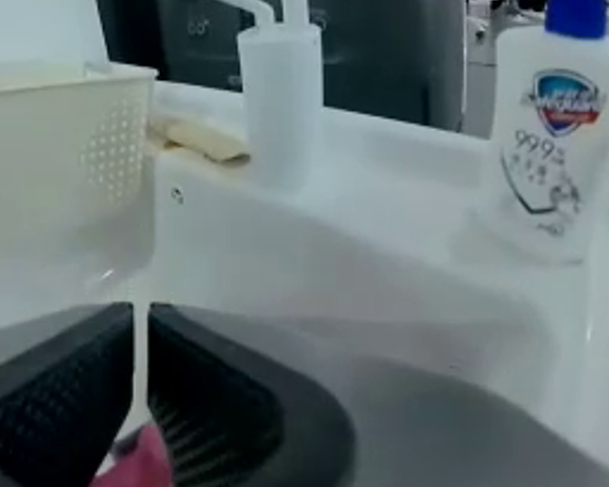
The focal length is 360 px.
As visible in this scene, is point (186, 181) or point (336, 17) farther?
point (336, 17)

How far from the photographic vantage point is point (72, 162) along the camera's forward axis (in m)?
0.239

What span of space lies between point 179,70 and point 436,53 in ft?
1.569

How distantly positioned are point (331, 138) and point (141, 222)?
0.681 ft

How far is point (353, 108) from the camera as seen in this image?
21.70 inches

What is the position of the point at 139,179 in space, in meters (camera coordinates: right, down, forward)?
(-0.152, -0.056, 0.312)

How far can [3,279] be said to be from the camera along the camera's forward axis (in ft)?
0.868

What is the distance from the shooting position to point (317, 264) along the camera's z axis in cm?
26.1

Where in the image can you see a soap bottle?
[553, 141]

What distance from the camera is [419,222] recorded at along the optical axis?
0.789 ft

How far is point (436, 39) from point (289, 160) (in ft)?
1.336

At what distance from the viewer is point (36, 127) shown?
7.74 inches

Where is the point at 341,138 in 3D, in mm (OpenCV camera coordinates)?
(32, -82, 297)

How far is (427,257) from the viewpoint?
0.722 feet

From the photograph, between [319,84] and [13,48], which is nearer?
[319,84]

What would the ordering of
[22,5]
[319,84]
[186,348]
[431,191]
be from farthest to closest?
[22,5] → [431,191] → [319,84] → [186,348]

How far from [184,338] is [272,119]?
0.181 metres

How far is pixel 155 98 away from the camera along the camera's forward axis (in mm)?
378
